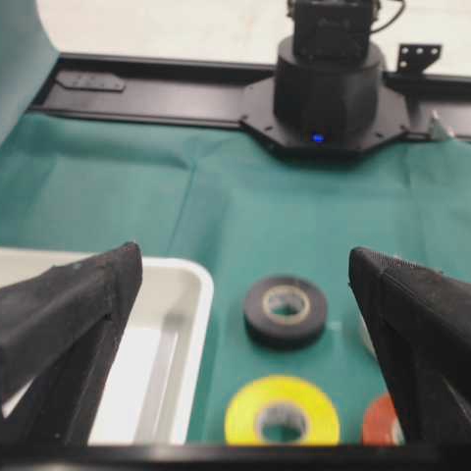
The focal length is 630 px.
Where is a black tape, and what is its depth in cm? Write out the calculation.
Pixel: (285, 306)
Edge pixels: (244, 312), (326, 312)
Apparent size = 326 - 244 = 82 px
True size ≈ 6.5 cm
Depth = focal length · true size / apparent size = 630 · 6.5 / 82 = 49.9 cm
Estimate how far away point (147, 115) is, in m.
0.782
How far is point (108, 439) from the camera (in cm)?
43.1
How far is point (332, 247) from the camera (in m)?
0.586
